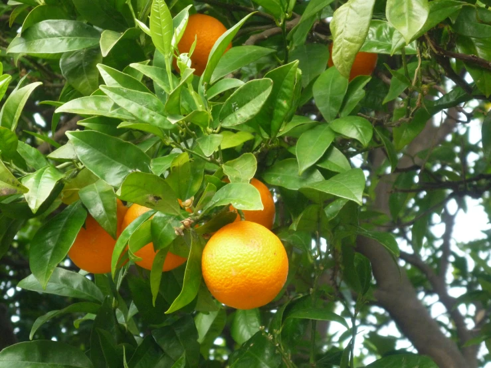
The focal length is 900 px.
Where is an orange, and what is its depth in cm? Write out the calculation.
Pixel: (244, 265)
Edges: (227, 224), (261, 305)
Span in pixels = √((261 - 227)² + (305 - 224)²) = 88 px
True span ≈ 7.2 cm
Distance = focal length · true span / span in pixels = 900 · 7.2 / 88 = 73.6 cm
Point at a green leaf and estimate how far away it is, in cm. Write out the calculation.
Pixel: (54, 38)
Edges: (8, 45), (98, 32)
Span in pixels = √((98 - 8)² + (45 - 32)²) = 91 px
True span ≈ 8.9 cm
Distance = focal length · true span / span in pixels = 900 · 8.9 / 91 = 88.0 cm
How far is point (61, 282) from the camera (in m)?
0.922
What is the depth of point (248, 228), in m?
0.746
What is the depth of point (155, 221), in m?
0.742
